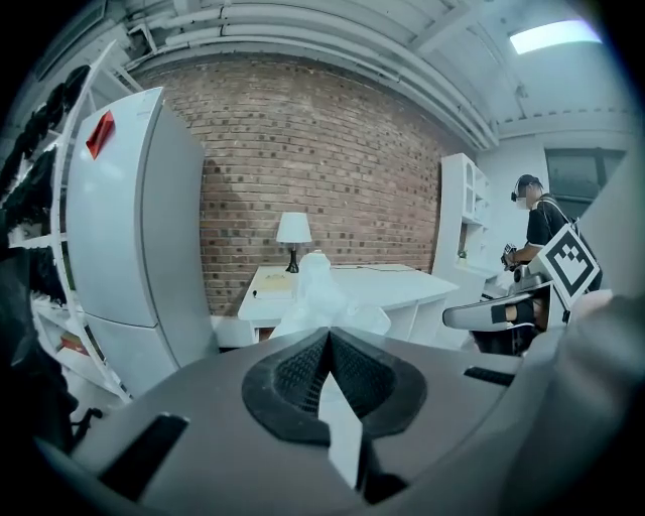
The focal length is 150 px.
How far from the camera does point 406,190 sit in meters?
1.246

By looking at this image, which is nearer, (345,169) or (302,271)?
(302,271)

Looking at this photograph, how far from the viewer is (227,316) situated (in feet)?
3.233

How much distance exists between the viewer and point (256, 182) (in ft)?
2.915

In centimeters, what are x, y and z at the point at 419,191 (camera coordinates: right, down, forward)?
(96.5, -63.7, 129.8)

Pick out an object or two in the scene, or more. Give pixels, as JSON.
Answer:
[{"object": "person", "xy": [536, 218]}]

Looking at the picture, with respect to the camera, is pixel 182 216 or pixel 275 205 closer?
pixel 182 216

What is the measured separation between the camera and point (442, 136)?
50.51 inches

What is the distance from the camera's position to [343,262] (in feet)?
3.904

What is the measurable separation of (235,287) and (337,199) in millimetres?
973

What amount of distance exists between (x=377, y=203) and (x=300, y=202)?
631 millimetres

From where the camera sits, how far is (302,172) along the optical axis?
96.1 centimetres

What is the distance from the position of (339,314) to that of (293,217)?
2.557 ft

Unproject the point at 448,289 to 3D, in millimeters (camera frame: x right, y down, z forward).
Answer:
(748, 201, 739)

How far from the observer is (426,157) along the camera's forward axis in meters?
1.255

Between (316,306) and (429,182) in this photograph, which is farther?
(429,182)

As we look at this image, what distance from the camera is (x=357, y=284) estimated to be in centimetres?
79.5

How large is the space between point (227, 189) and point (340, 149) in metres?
0.845
